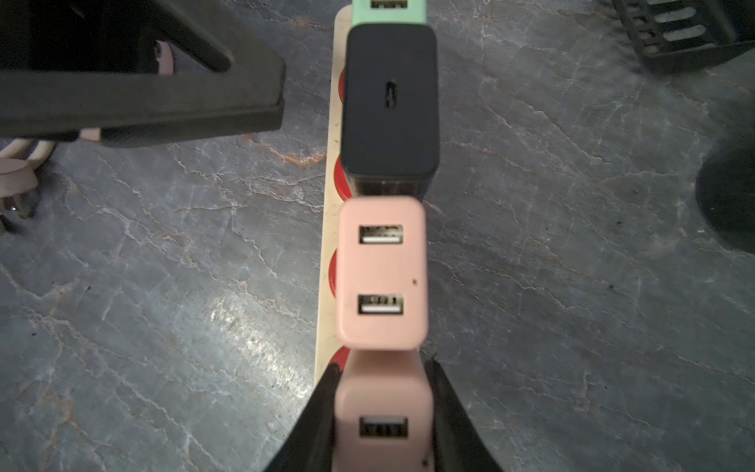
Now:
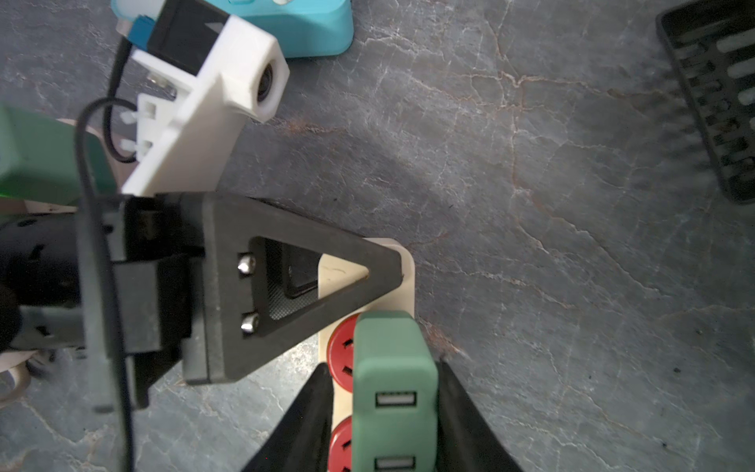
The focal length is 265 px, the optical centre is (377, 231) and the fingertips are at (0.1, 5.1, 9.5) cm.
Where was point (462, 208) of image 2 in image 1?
[440, 91]
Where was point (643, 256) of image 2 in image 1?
[588, 132]
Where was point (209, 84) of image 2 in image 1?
out of view
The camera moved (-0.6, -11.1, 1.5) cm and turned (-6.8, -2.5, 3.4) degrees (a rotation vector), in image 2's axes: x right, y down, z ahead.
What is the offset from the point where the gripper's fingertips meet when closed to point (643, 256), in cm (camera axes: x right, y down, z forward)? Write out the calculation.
Same point in image 1: (588, 132)
Lens distortion: small
Without the rotation = (588, 132) rotated by (6.8, 2.5, -3.4) degrees = (613, 75)
Disparity in y = 75 - 256 = -181 px
Pixels from centre = 75 - 231 = -156 px
Depth = (focal length · move down - pixels from centre · move ahead) / disparity = (265 · (-11.1) - (-156) · 1.5) / (-181) = (-2941.5 - (-234)) / (-181) = -2707.5 / (-181) = 15.0 cm
Right of the camera = (x - centre x) · depth / focal length = (643 - 377) · 15.0 / 265 = 15.1 cm
Down from the camera = (y - centre y) · depth / focal length = (256 - 231) · 15.0 / 265 = 1.4 cm
Offset = (right, down, depth) - fingertips = (15.1, 1.4, 15.0) - (0.1, 5.1, 9.5) = (15.0, -3.7, 5.5) cm
Would the fingertips close on that exact spot? no
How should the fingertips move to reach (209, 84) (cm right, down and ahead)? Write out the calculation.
Same point in image 1: out of view, so can't triangulate
Depth by eye ≈ 10.6 cm
Right of the camera ≈ -6.8 cm
Down from the camera ≈ -5.5 cm
Offset = (right, down, depth) - fingertips = (-6.8, -5.5, 10.6) - (0.1, 5.1, 9.5) = (-6.9, -10.6, 1.1) cm
Would the fingertips close on that exact spot? no
